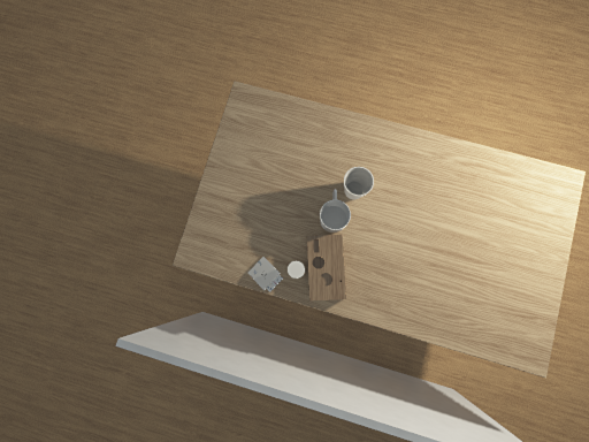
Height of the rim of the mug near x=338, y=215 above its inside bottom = 7.8 centimeters
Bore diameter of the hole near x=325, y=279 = 3.9 centimeters
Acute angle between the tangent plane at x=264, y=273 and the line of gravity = 61 degrees
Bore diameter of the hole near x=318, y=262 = 3.8 centimeters
